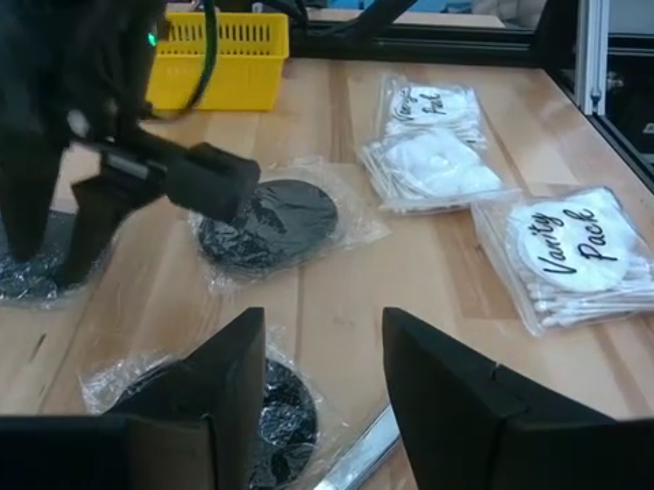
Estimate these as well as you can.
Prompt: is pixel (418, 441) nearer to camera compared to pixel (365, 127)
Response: Yes

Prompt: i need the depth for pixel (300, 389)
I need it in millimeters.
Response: 216 millimetres

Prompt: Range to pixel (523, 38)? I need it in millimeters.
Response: 544 millimetres

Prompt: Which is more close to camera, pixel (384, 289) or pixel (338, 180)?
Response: Pixel (384, 289)

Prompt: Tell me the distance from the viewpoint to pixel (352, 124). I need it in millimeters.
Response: 413 millimetres

